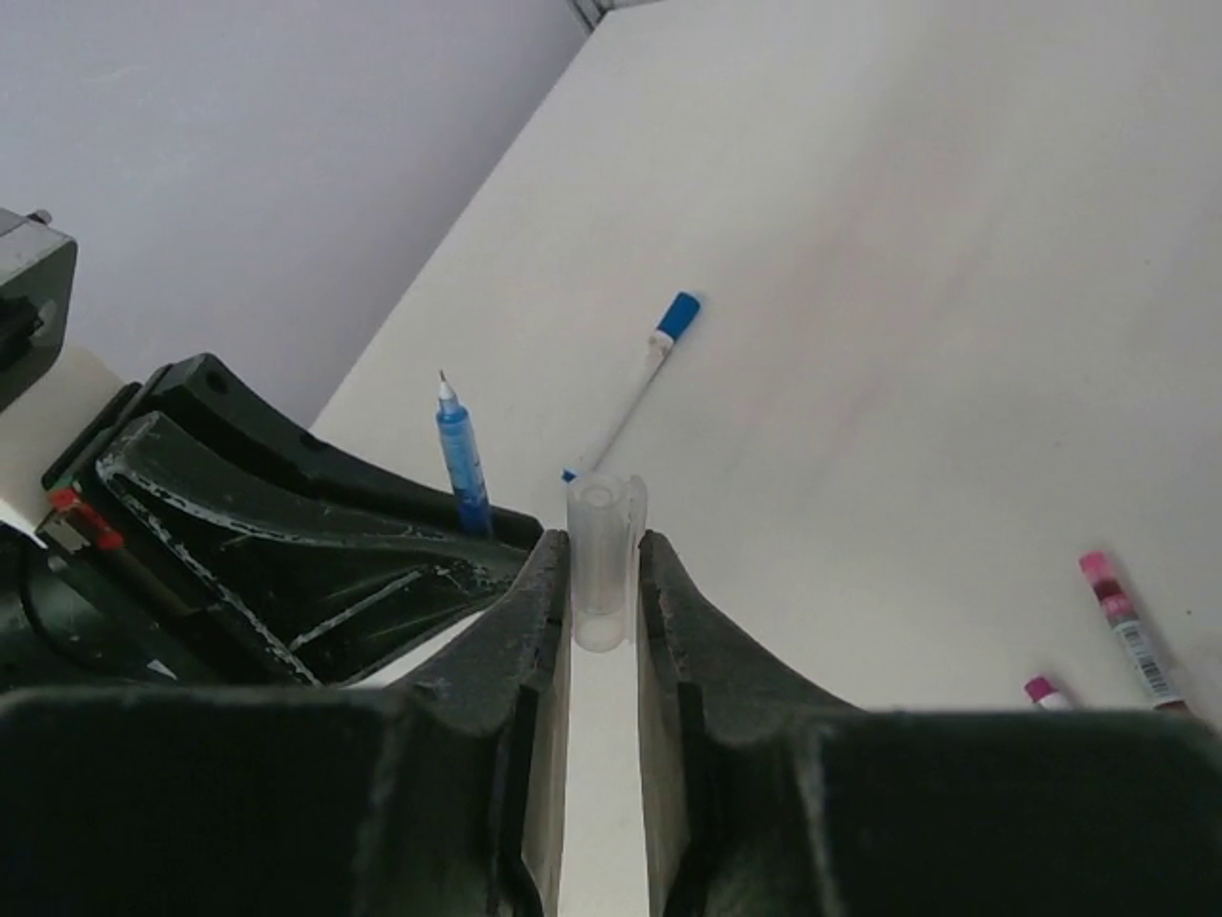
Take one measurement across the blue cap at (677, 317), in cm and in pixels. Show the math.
True size ≈ 3.0 cm
Opposite edges: (666, 334), (693, 296)
Size in pixels = sqrt((693 - 666)^2 + (334 - 296)^2) = 47 px
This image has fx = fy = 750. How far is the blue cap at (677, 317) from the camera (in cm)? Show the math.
Distance from the camera = focal length * true size / size in pixels = 750 * 3.0 / 47 = 47.9 cm
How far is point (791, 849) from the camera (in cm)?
3.6
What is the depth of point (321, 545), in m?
0.208
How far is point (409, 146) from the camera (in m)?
0.758
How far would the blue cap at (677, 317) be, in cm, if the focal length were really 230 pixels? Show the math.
Distance from the camera = focal length * true size / size in pixels = 230 * 3.0 / 47 = 14.7 cm
